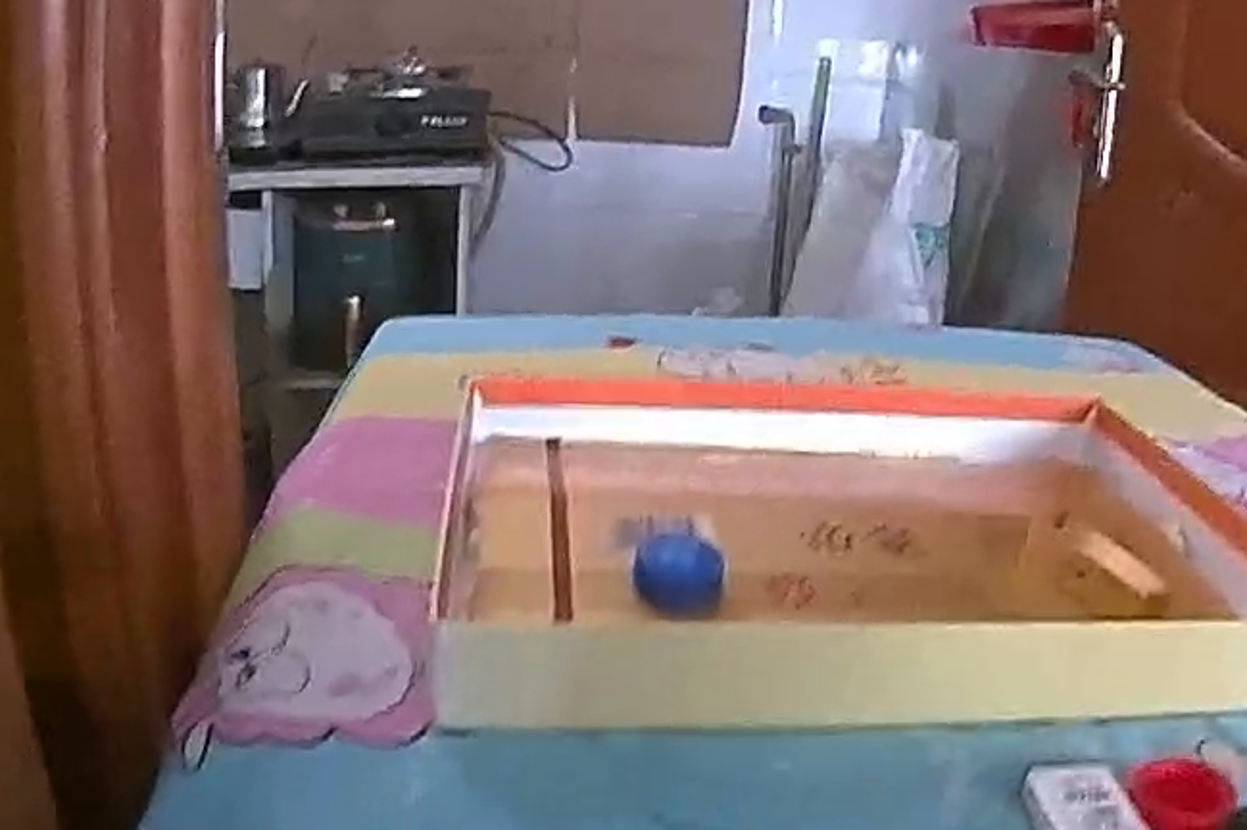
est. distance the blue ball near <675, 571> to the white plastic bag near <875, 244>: 1428mm
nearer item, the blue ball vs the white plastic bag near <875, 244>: the blue ball
